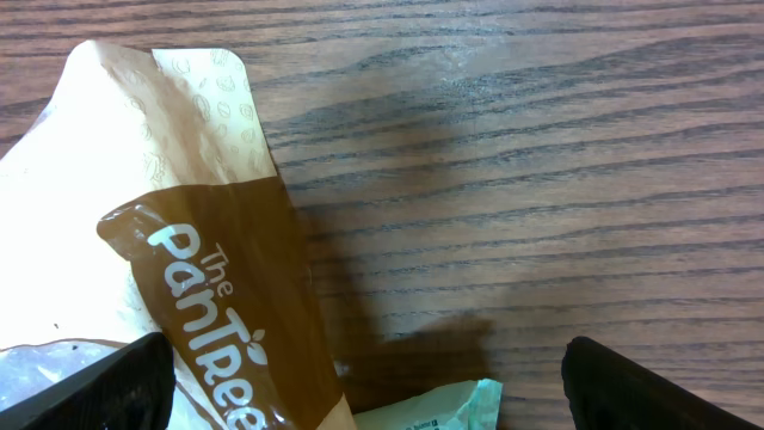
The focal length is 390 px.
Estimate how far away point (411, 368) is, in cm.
14.7
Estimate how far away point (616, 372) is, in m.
0.07
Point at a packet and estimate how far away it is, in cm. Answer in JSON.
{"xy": [152, 239], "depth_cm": 9.0}
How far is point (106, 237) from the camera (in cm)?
9.1
